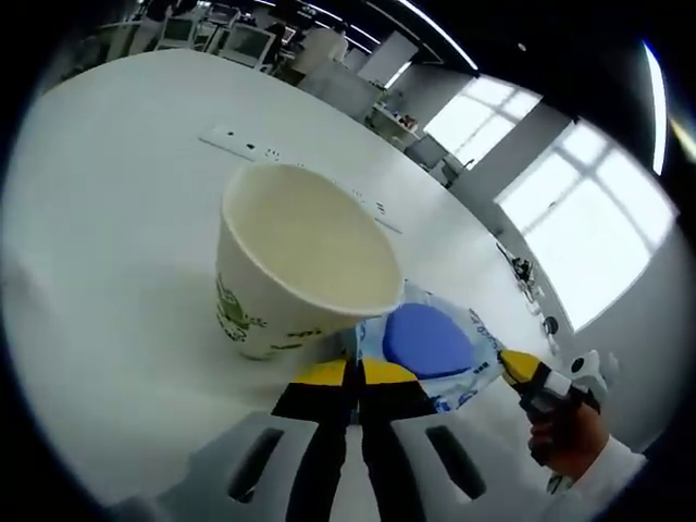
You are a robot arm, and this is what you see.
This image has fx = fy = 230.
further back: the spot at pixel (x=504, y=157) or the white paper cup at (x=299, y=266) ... The spot at pixel (x=504, y=157).
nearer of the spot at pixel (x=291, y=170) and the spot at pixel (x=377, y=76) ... The spot at pixel (x=291, y=170).
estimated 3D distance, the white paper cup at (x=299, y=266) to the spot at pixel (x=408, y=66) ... 682.2 centimetres.
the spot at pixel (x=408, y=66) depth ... 439.5 centimetres.
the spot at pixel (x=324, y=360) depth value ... 13.4 centimetres.
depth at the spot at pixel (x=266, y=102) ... 35.3 centimetres.
